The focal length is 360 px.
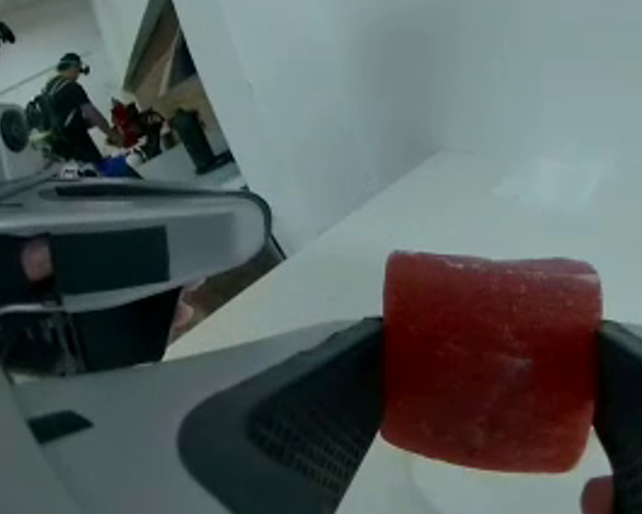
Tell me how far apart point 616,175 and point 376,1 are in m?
0.462

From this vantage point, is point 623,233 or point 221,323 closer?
point 623,233

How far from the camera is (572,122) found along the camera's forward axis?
353mm

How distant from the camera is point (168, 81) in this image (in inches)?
42.79

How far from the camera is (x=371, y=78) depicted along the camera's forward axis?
63.7 cm

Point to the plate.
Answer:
[451,503]

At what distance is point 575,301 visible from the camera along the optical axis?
0.257 feet

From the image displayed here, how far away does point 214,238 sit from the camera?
5.38 inches

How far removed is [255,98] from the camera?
0.672 metres

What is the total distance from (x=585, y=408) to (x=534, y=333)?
2.6cm

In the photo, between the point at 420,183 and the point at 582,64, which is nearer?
the point at 582,64

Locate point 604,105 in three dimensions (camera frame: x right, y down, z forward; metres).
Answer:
(0.309, -0.161, 0.301)

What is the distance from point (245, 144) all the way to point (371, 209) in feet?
1.467

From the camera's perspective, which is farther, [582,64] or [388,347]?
[582,64]

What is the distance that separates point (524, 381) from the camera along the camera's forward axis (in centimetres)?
8.7

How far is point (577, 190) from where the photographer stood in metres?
0.344

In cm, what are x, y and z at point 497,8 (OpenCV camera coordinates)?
(19.1, -29.8, 33.9)
